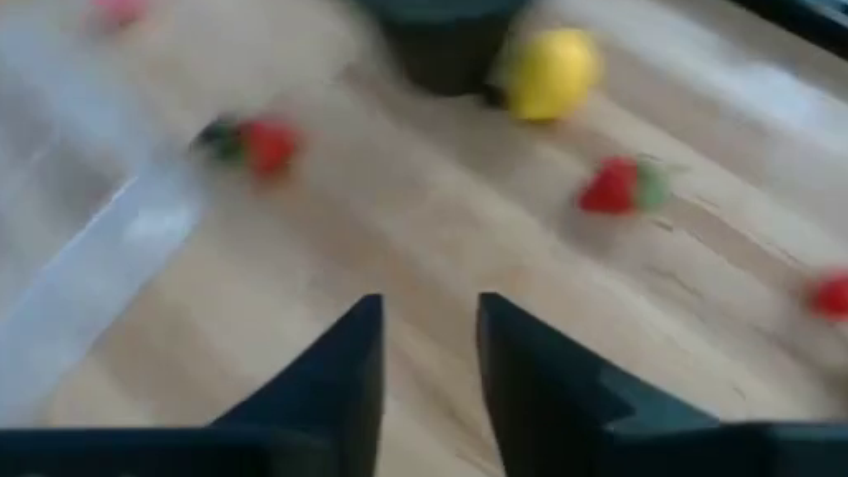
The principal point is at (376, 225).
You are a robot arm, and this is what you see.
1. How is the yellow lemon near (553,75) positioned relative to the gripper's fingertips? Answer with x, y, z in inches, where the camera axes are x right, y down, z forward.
(3.1, -3.9, 7.1)
